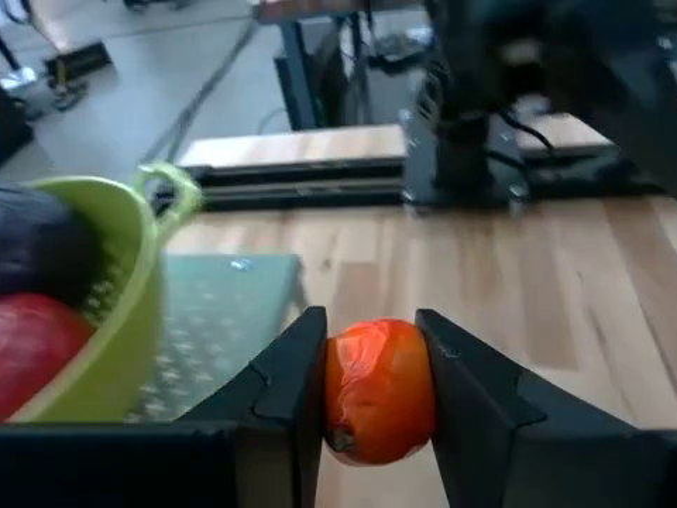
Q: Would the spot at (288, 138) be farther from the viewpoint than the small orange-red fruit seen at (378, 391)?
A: yes
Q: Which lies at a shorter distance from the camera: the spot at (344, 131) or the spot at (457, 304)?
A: the spot at (457, 304)
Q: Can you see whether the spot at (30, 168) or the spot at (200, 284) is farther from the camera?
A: the spot at (30, 168)
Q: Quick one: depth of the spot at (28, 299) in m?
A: 0.170 meters
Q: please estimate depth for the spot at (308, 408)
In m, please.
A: 0.072 meters
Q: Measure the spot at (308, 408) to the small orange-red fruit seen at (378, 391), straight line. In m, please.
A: 0.012 meters
